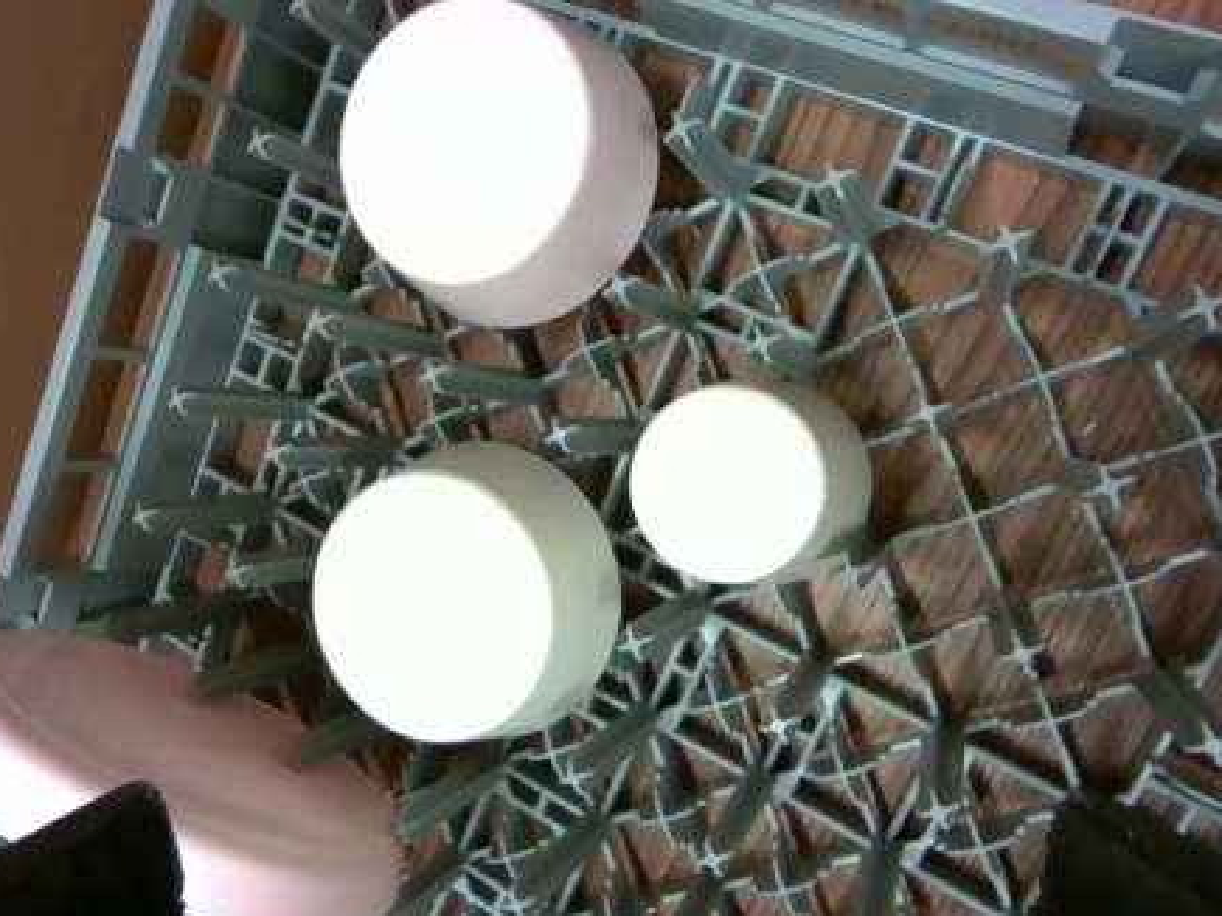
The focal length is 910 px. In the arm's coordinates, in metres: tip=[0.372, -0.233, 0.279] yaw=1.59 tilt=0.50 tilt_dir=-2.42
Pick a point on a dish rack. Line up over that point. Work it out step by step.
Dish rack: at (1111, 237)
Where the gripper would land: (838, 567)
Error right in the picture ≈ 0.088 m
Error up in the picture ≈ 0.117 m
Picture right, in the arm's axes = (cos(yaw), sin(yaw)) = (cos(1.59), sin(1.59)) = (-0.019, 1.000)
Picture up, in the arm's axes = (-sin(yaw), cos(yaw)) = (-1.000, -0.019)
Move = error right · picture right + error up · picture up = 0.088 · (-0.019, 1.000) + 0.117 · (-1.000, -0.019) = (-0.119, 0.086) m
Goal = tip + move = (0.372, -0.233) + (-0.119, 0.086) = (0.253, -0.147) m
Length of the move = √((-0.119)² + 0.086²) = 0.147 m
Lined up before moving (within 0.02 m)? 0.147 ≥ 0.02, so no
